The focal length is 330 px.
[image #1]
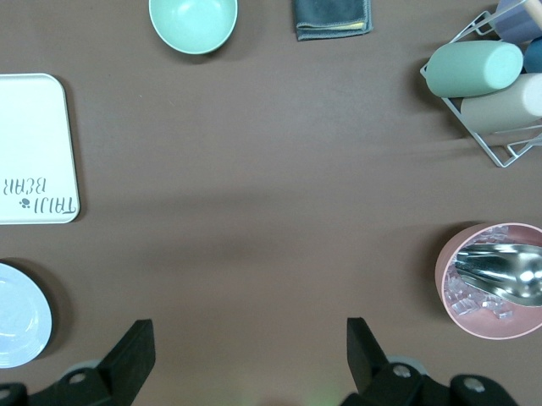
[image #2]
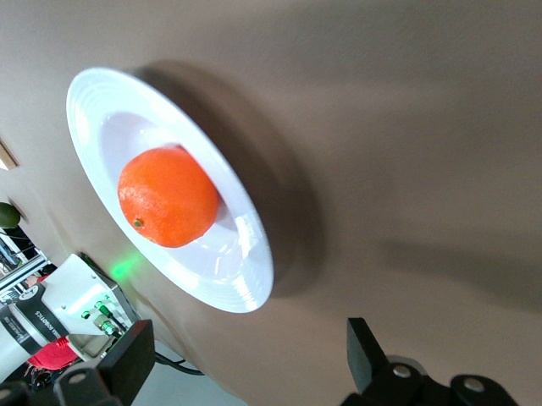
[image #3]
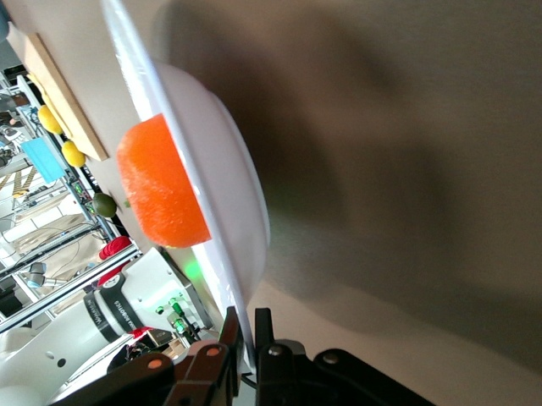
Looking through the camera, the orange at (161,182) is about 15.2 centimetres away.
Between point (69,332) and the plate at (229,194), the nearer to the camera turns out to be the plate at (229,194).
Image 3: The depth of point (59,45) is 47.7 centimetres.
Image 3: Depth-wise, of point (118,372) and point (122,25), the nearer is point (118,372).
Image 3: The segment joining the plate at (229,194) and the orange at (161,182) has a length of 4.7 centimetres.
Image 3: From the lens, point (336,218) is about 16.9 centimetres away.
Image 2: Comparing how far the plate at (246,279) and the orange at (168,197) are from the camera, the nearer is the orange.
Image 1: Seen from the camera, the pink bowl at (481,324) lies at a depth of 55.8 centimetres.
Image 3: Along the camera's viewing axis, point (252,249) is 13.5 centimetres out.
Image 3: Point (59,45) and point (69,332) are 50.1 centimetres apart.
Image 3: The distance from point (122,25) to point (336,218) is 13.5 centimetres.
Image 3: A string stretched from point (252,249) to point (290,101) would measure 7.0 centimetres.
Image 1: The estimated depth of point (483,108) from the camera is 46.2 centimetres.
